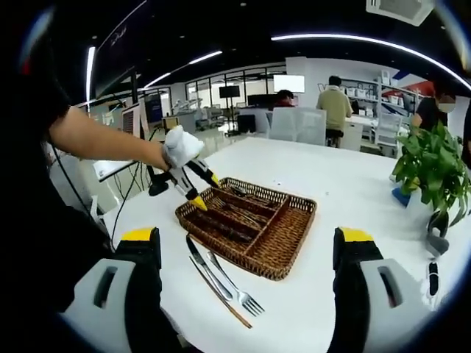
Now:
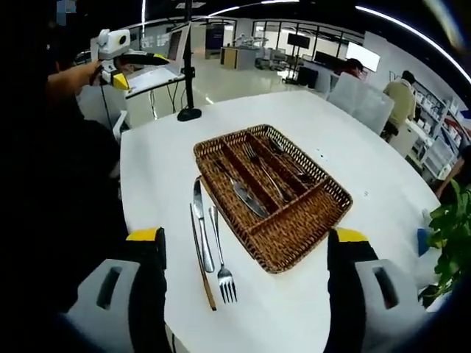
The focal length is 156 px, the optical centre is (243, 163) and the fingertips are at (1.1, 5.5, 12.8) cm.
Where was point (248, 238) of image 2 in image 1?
[247, 260]
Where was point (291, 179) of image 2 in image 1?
[261, 209]
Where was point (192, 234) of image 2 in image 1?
[201, 277]
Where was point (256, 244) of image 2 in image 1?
[256, 261]
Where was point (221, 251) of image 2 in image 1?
[231, 280]
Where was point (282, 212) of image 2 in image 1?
[264, 234]
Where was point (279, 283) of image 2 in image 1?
[289, 284]
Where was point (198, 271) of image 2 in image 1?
[221, 304]
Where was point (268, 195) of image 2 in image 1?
[247, 226]
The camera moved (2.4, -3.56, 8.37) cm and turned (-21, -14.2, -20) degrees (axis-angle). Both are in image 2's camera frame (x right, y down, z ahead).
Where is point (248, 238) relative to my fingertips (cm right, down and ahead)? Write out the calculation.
Same point in image 1: (247, 260)
Lens distortion: too large to triangulate
Depth by eye ≈ 24.6 cm
Right of the camera ≈ 0.8 cm
Down from the camera ≈ 12.9 cm
Offset = (right, down, depth) - fingertips = (0.8, 12.9, 24.6) - (1.1, 5.5, 12.8) = (-0.3, 7.4, 11.8) cm
Would the fingertips close on that exact spot? no
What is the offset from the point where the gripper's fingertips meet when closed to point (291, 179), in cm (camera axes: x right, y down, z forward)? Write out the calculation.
Same point in image 1: (261, 209)
Lens distortion: too large to triangulate
Depth by eye ≈ 36.0 cm
Right of the camera ≈ 11.5 cm
Down from the camera ≈ 3.8 cm
Offset = (right, down, depth) - fingertips = (11.5, 3.8, 36.0) - (1.1, 5.5, 12.8) = (10.4, -1.7, 23.2) cm
Would the fingertips close on that exact spot? no
